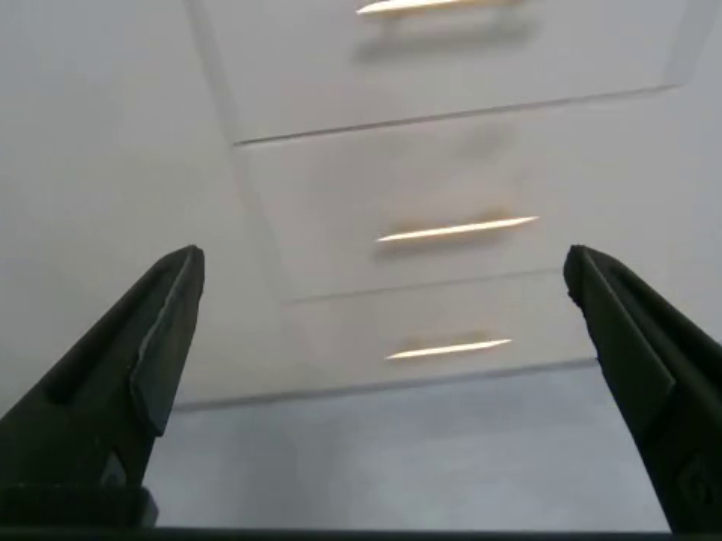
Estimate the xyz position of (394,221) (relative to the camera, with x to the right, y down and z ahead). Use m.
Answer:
(0.037, -0.054, 0.545)

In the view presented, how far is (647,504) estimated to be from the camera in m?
0.710

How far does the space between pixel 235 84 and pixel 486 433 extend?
638mm

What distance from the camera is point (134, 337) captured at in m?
0.091

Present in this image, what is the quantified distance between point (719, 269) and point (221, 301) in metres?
0.670

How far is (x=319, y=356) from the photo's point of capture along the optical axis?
2.361ft

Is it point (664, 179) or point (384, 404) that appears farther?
point (384, 404)

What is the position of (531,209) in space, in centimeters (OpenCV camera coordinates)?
(19.2, -6.9, 55.7)

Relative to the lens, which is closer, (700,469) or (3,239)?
(700,469)

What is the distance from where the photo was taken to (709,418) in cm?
7.7

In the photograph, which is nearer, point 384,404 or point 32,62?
point 32,62

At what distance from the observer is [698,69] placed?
17.93 inches

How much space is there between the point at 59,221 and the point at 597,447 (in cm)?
79.2

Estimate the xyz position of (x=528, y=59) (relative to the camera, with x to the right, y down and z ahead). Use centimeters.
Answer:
(14.6, -18.4, 42.8)

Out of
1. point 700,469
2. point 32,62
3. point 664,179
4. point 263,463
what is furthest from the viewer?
point 263,463

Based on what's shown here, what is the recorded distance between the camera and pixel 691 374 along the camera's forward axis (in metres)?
0.085

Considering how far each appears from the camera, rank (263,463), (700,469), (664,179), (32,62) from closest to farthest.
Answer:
(700,469) → (32,62) → (664,179) → (263,463)

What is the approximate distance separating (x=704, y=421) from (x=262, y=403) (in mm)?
780

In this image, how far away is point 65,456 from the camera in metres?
0.070

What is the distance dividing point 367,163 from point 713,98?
340mm

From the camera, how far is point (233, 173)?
47.5cm

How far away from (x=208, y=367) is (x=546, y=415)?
1.756 ft

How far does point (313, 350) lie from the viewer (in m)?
0.708
